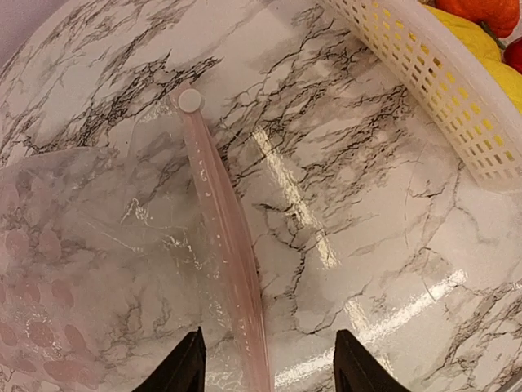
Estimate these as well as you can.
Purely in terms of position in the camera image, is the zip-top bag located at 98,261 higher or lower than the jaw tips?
In the camera image, the zip-top bag located at 98,261 appears higher than the jaw tips.
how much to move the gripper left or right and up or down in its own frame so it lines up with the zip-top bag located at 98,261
The sideways and vertical offset from the gripper's axis to the zip-top bag located at 98,261 is 5.9 inches left and 1.9 inches down.
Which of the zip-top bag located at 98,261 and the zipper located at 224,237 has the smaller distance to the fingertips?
From the fingertips, the nearer of the zip-top bag located at 98,261 and the zipper located at 224,237 is the zipper.
